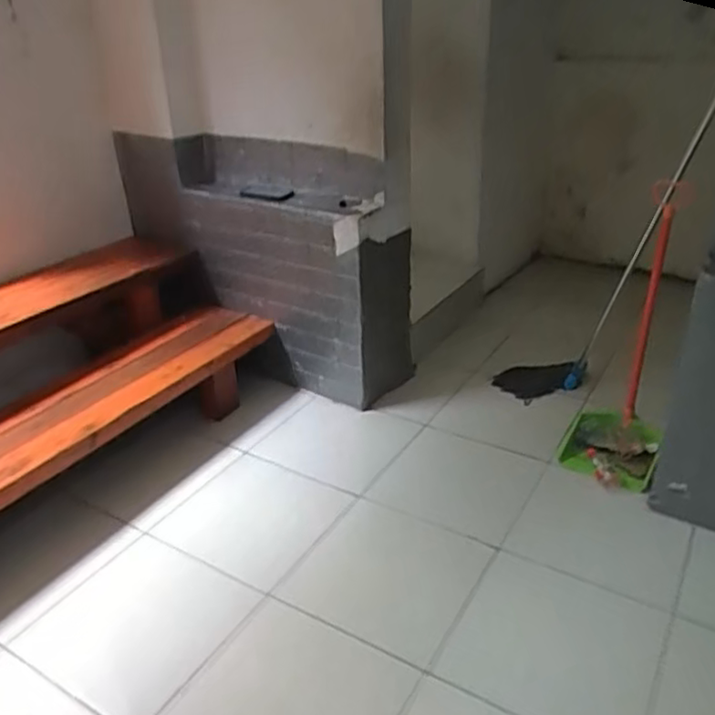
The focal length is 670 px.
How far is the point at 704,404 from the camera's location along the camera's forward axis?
58.59 inches

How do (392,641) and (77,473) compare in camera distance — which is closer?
(392,641)

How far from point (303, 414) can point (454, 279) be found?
0.75 meters

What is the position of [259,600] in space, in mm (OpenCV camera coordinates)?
(-218, 541, 1498)

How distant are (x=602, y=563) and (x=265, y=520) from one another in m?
0.82

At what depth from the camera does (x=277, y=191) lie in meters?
1.89

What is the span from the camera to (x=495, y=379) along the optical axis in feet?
7.15

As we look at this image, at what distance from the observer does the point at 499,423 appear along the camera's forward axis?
1978 mm

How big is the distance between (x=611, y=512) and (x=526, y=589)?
1.065 feet

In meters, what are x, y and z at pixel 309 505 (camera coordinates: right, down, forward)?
(-0.125, 0.385, 1.751)

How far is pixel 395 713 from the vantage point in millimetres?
1260

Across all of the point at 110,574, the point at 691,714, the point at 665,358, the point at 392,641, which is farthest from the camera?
the point at 665,358

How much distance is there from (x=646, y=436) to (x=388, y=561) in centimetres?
79.7

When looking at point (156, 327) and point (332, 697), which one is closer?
point (332, 697)

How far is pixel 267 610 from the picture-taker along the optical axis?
1.46 metres

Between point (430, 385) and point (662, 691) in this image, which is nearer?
point (662, 691)

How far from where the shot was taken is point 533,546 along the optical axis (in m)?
1.57

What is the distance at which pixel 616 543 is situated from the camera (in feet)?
5.08

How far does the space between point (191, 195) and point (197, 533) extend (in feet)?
3.32

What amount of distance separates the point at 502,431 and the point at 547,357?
0.41m

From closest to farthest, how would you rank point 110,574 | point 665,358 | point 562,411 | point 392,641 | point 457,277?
point 392,641 < point 110,574 < point 665,358 < point 562,411 < point 457,277

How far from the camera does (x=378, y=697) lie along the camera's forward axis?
50.59 inches

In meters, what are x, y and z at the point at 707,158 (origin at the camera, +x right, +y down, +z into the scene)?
(0.764, -0.435, 1.471)
